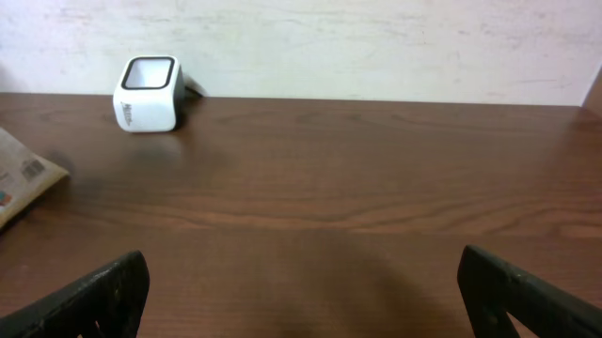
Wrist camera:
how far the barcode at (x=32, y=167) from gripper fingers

Approximately 15.3 inches.

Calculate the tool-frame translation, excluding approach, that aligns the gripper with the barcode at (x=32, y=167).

11.8 inches to the left, then 2.7 inches down.

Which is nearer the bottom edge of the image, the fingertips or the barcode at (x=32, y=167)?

The fingertips.

